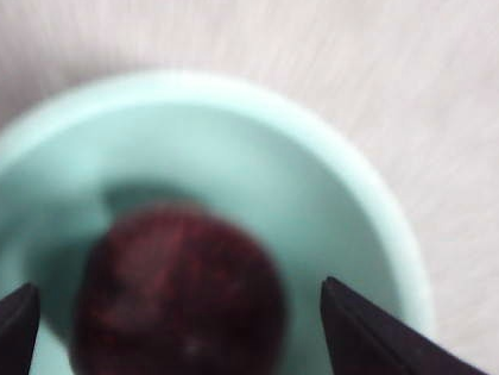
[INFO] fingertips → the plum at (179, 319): 0.005 m
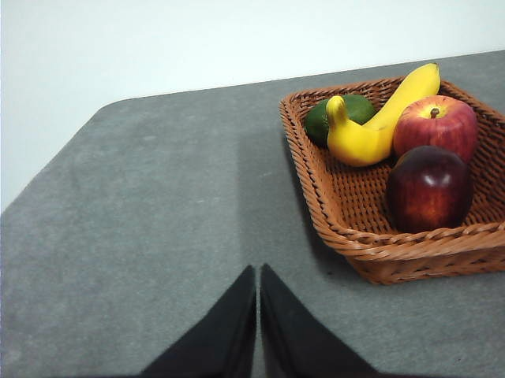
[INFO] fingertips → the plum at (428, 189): 0.176 m
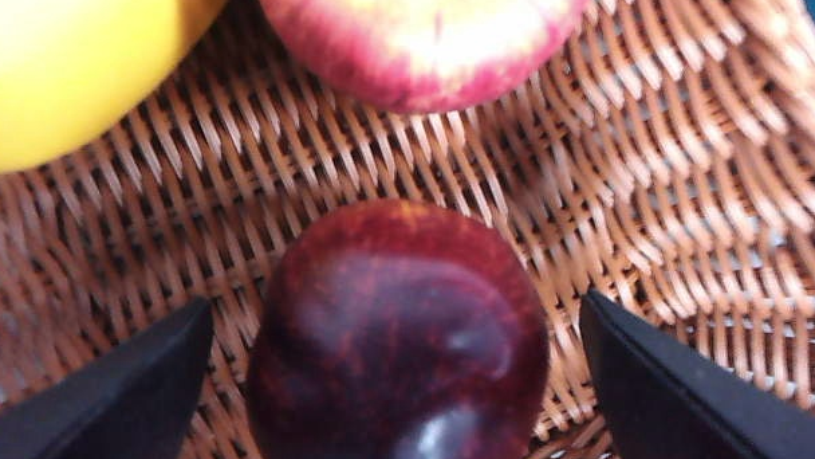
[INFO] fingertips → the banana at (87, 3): 0.082 m
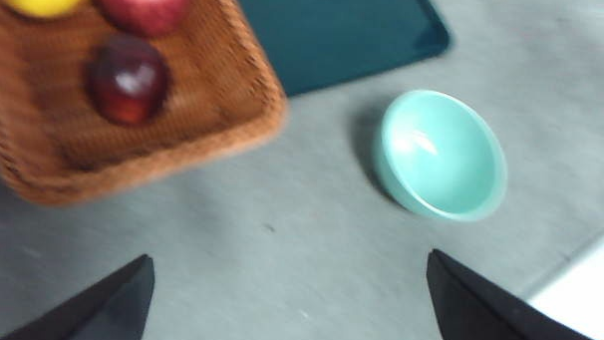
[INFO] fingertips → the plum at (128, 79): 0.233 m
